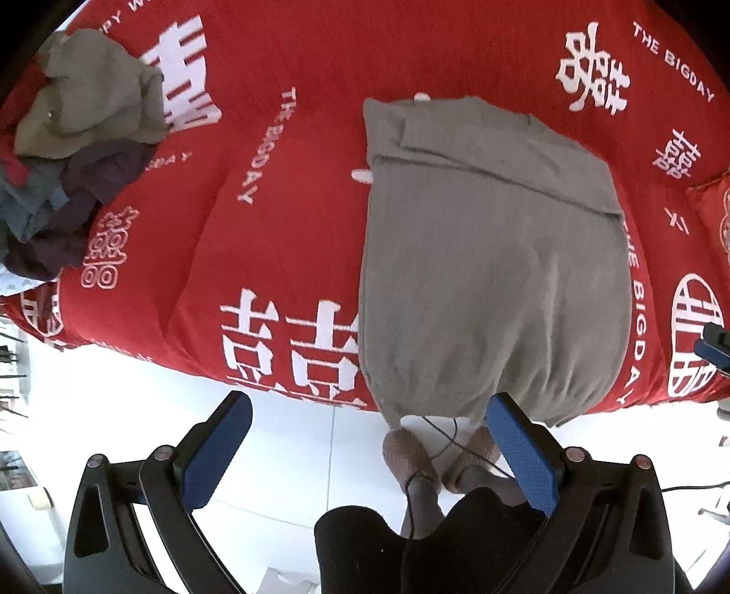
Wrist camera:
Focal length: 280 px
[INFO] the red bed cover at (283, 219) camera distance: 36 centimetres
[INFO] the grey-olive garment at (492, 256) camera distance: 30 centimetres
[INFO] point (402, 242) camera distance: 32 centimetres
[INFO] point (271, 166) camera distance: 39 centimetres
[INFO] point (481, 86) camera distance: 35 centimetres
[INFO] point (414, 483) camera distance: 61 centimetres
